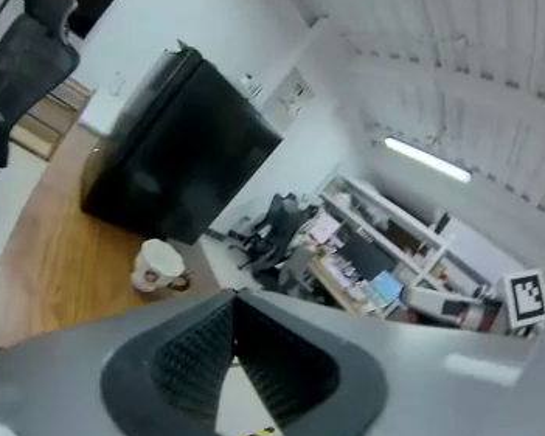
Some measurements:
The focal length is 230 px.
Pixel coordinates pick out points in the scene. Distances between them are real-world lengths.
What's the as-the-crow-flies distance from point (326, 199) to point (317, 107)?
Point (326, 199) and point (317, 107) are 1.527m apart.
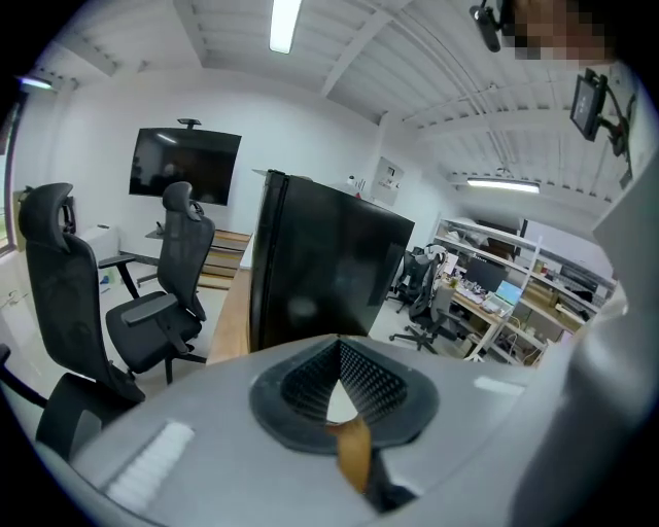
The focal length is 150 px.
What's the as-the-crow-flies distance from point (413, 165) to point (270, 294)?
Point (413, 165) and point (270, 294) are 2.765m apart.
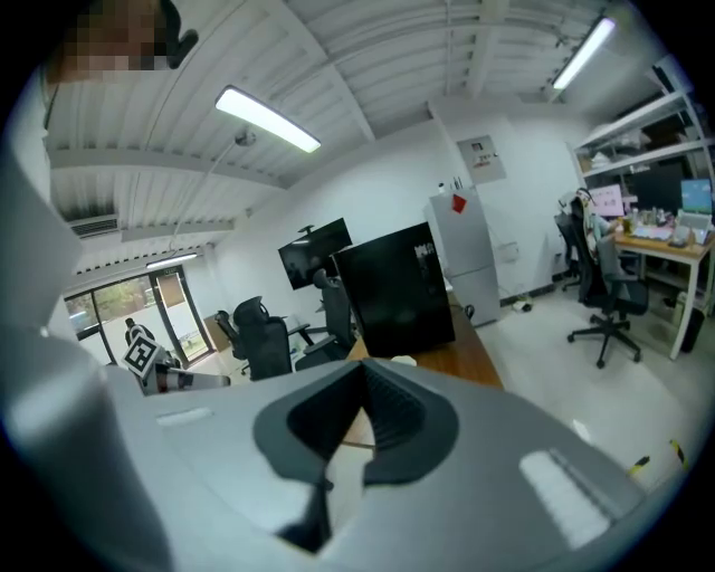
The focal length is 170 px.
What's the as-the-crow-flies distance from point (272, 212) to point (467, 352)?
Point (272, 212) and point (467, 352) are 3.419m apart.
